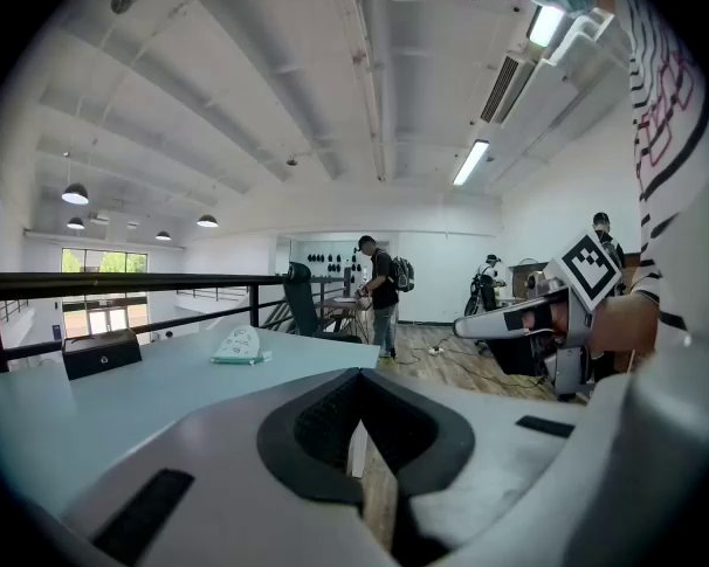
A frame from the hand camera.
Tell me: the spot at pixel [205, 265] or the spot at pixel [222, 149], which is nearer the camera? the spot at pixel [222, 149]
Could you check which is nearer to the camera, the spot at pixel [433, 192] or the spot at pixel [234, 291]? the spot at pixel [433, 192]
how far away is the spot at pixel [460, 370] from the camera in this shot about 1.84 m
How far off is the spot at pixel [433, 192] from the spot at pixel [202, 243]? about 7.51 m
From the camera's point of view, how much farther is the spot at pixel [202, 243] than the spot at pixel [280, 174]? about 1.00 m
